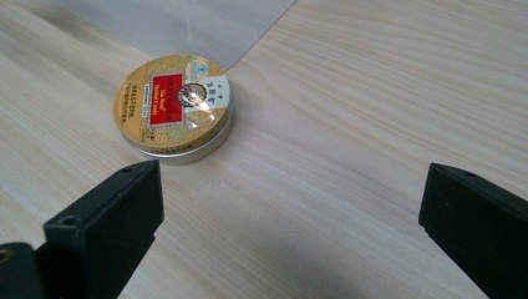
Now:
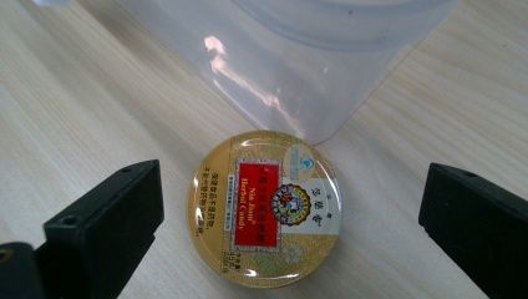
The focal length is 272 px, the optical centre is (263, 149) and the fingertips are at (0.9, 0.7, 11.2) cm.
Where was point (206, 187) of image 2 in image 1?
[128, 94]
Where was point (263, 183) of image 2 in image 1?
[170, 86]
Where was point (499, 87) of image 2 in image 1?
[357, 20]
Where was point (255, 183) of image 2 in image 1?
[165, 86]
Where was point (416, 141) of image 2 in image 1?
[298, 60]
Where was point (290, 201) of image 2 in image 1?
[191, 93]
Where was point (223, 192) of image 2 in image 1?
[141, 95]
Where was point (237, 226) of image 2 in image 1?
[151, 113]
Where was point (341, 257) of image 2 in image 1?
[245, 140]
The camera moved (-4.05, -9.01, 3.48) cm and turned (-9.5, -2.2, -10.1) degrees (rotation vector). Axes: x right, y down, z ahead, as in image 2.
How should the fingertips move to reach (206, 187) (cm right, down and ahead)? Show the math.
Same point in image 1: (128, 94)
Lens distortion: small
With the camera's turn undone = (128, 94) rotated by (9.5, 2.2, 10.1) degrees = (150, 23)
Shift in y = 23 - 187 = -164 px
Pixels from centre = 23 - 149 = -126 px
Depth = (focal length * move down - pixels from centre * move ahead) / shift = (272 * (-9.01) - (-126) * 3.48) / (-164) = (-2450.72 - (-438.48)) / (-164) = -2012.24 / (-164) = 12.3 cm
Right of the camera = (x - centre x) * depth / focal length = (206 - 263) * 12.3 / 272 = -2.6 cm
Down from the camera = (y - centre y) * depth / focal length = (187 - 149) * 12.3 / 272 = 1.7 cm
Offset = (right, down, depth) - fingertips = (-2.6, 1.7, 12.3) - (0.9, 0.7, 11.2) = (-3.5, 1.0, 1.1) cm
Would closing now pinch that exact spot? maybe
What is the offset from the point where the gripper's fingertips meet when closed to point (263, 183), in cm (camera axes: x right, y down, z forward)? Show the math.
Same point in image 1: (170, 86)
Lens distortion: small
With the camera's turn undone = (170, 86) rotated by (9.5, 2.2, 10.1) degrees = (193, 22)
Shift in y = 22 - 183 = -161 px
Pixels from centre = 22 - 149 = -127 px
Depth = (focal length * move down - pixels from centre * move ahead) / shift = (272 * (-9.01) - (-127) * 3.48) / (-161) = (-2450.72 - (-441.96)) / (-161) = -2008.76 / (-161) = 12.5 cm
Right of the camera = (x - centre x) * depth / focal length = (263 - 263) * 12.5 / 272 = 0.0 cm
Down from the camera = (y - centre y) * depth / focal length = (183 - 149) * 12.5 / 272 = 1.6 cm
Offset = (right, down, depth) - fingertips = (0.0, 1.6, 12.5) - (0.9, 0.7, 11.2) = (-0.9, 0.9, 1.3) cm
Would closing now pinch that exact spot? maybe
